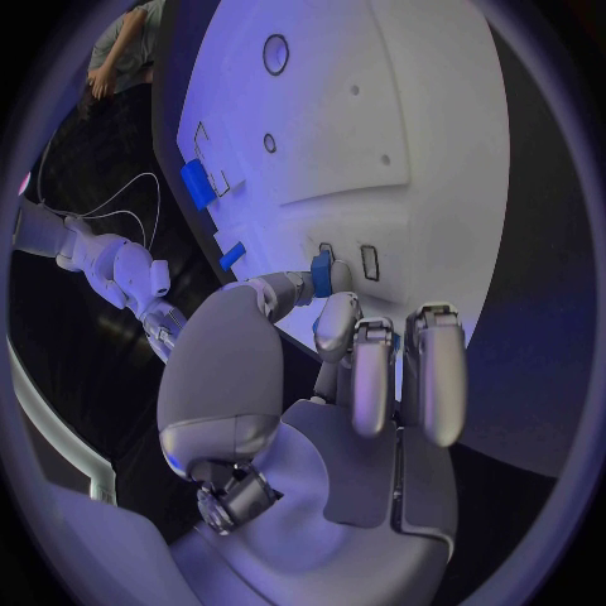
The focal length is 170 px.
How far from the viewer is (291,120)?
0.278 feet

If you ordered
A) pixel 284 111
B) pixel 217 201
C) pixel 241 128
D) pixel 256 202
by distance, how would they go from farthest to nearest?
pixel 217 201, pixel 256 202, pixel 241 128, pixel 284 111

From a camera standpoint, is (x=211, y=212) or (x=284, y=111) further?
(x=211, y=212)

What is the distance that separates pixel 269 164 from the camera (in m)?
0.118

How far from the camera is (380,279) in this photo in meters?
0.115

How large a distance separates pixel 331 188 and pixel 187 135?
260mm

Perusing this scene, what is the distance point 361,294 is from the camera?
14.0 cm

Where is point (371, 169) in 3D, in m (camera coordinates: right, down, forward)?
(0.035, -0.056, 0.076)

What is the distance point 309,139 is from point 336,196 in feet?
0.115

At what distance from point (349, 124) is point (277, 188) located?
0.077 metres

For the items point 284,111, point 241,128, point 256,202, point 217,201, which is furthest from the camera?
point 217,201

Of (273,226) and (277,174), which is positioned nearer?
(277,174)

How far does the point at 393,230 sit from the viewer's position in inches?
3.47

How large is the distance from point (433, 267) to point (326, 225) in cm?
7.7

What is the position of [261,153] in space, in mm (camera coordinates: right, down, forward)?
(-35, -97, 116)

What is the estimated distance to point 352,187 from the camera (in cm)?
8.9

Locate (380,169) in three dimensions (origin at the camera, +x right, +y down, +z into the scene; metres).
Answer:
(0.038, -0.055, 0.073)

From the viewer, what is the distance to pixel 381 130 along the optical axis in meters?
0.061

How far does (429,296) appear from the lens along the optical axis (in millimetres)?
99

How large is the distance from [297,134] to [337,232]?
2.40 inches

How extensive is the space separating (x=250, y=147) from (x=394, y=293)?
153mm

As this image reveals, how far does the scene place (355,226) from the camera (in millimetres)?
105

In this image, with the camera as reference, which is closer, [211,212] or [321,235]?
[321,235]
